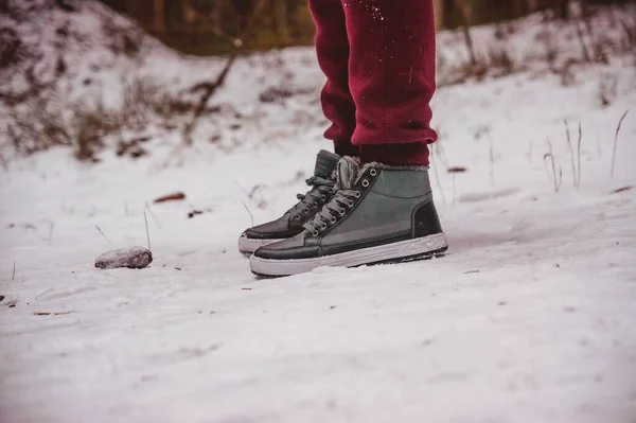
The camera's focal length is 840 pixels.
farther target (the dry grass blade seen at (571, 153), the white rubber sole seen at (355, 257))	The dry grass blade
the black high-top sneaker seen at (363, 223) depth (from camera)	1.25 m
the small gray rock camera distance	1.37 m
the surface at (318, 344) distance to camera	0.95 m
range to the surface at (364, 217)	1.25 m
the surface at (395, 75) distance from lens	1.21 m
